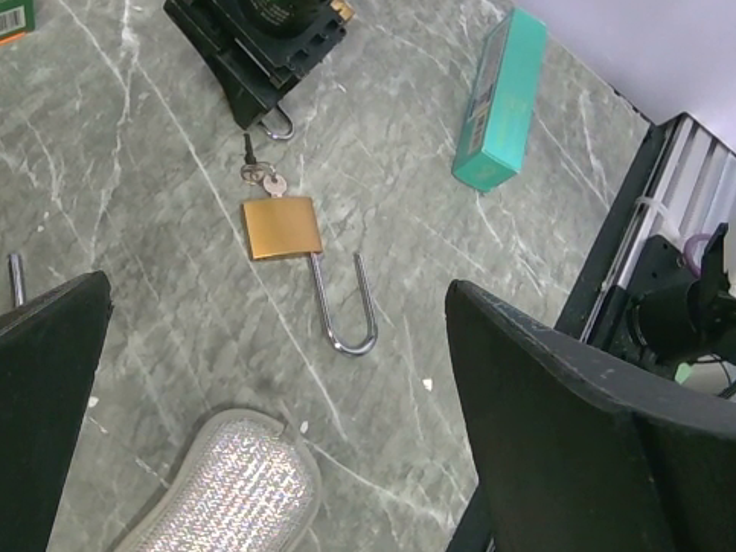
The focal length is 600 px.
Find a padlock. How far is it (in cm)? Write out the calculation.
Location: (282, 224)
Edges: (247, 232), (315, 221)
Size in the image = sqrt((315 - 247)^2 + (232 - 221)^2) = 69 px
Real size ≈ 5.4 cm
Distance = focal length * real size / size in the image = 600 * 5.4 / 69 = 47.0 cm
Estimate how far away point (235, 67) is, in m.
0.411
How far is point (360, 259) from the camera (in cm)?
47.5
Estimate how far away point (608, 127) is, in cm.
64.1
